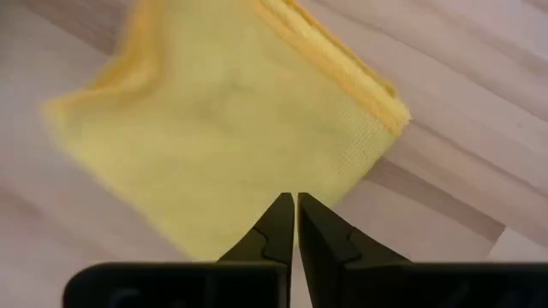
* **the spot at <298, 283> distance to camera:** 7.0 in
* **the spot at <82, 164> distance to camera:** 7.1 in
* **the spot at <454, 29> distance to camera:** 6.5 in
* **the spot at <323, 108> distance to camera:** 6.6 in
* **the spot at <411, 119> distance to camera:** 6.6 in
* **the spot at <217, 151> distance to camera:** 6.9 in
